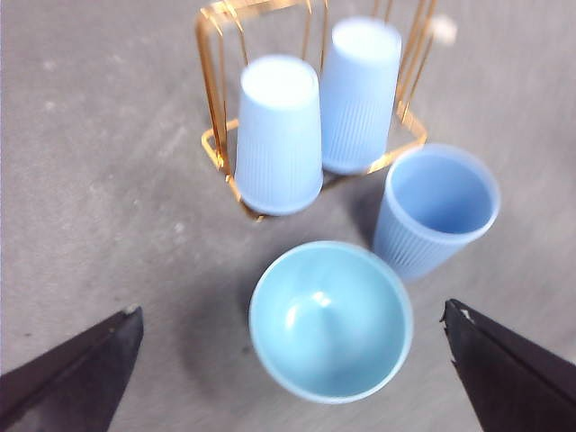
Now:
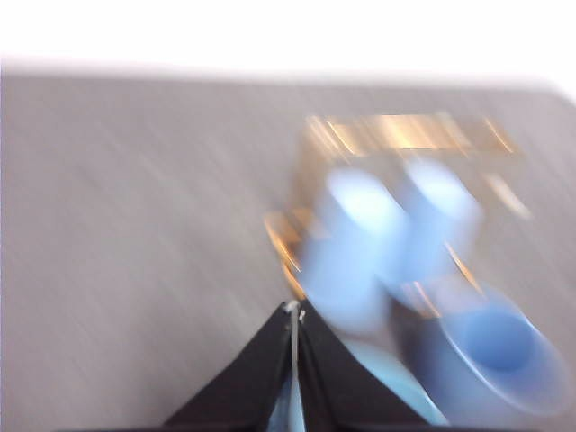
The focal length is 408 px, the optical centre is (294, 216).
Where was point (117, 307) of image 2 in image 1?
[55, 263]
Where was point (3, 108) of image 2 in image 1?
out of view
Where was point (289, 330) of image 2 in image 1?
on the gripper
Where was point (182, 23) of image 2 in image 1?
out of view
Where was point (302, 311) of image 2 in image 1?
on the gripper
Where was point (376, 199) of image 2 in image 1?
[288, 76]
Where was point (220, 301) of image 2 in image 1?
[164, 228]
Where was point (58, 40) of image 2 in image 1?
out of view
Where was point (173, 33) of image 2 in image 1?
out of view
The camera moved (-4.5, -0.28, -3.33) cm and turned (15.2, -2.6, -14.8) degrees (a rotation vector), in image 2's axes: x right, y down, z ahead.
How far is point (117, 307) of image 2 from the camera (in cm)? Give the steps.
Same point in image 1: (55, 263)
Lens distortion: small
Without the rotation = (55, 263) rotated by (-15.2, 2.6, 14.8) degrees = (51, 311)
Disparity in x = 51 − 117 = -66 px
Pixels from centre = 51 − 294 = -243 px
Depth = (focal length × move right − pixels from centre × move ahead) / disparity = (408 × (-4.5) − (-243) × (-3.33)) / (-66) = (-1836 − 809.19) / (-66) = -2645.19 / (-66) = 40.1 cm
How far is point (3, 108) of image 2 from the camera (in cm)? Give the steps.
Same point in image 1: out of view, so can't triangulate
Depth by eye ≈ 58.1 cm
